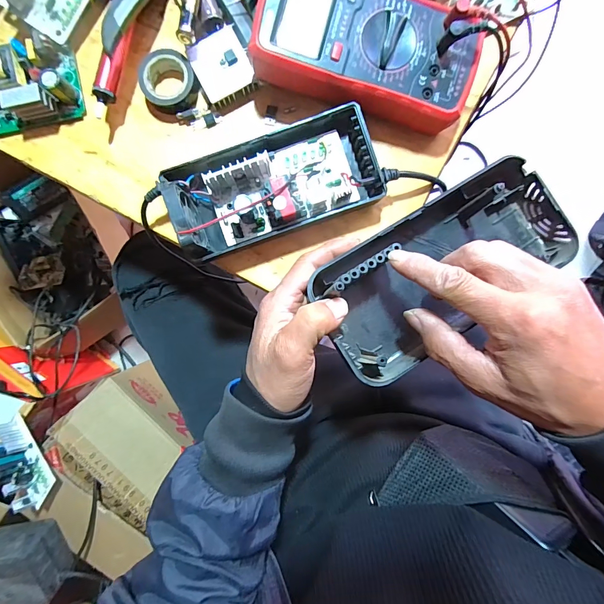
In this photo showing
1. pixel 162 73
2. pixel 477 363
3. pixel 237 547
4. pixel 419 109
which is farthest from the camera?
pixel 162 73

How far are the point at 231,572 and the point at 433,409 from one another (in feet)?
0.889

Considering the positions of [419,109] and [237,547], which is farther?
[419,109]

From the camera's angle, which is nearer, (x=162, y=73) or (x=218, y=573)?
(x=218, y=573)

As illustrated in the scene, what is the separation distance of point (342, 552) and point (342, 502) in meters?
0.079

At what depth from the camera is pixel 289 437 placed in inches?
11.49

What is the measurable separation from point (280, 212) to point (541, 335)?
19.8 centimetres

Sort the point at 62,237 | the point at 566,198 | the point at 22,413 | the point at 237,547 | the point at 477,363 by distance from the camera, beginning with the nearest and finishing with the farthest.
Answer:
the point at 477,363 < the point at 237,547 < the point at 22,413 < the point at 62,237 < the point at 566,198

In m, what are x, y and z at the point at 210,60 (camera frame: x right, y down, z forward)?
(-0.082, -0.216, 0.312)

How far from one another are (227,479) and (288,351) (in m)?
0.116

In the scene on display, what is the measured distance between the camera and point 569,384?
7.65 inches

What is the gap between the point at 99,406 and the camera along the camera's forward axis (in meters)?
0.575

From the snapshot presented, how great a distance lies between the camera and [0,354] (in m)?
0.656

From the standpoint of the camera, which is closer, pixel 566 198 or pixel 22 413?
pixel 22 413

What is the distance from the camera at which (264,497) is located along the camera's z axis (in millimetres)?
278

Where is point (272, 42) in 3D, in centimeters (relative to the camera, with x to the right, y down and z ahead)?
(-2.3, -20.4, 27.5)

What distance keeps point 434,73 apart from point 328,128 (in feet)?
0.309

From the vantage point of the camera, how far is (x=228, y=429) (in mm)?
263

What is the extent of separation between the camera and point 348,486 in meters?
0.354

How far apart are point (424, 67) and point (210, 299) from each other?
322mm

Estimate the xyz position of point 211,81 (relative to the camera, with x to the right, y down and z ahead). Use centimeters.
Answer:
(-8.0, -19.7, 31.2)

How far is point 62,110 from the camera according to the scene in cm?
32.6

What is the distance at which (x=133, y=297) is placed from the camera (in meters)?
0.436
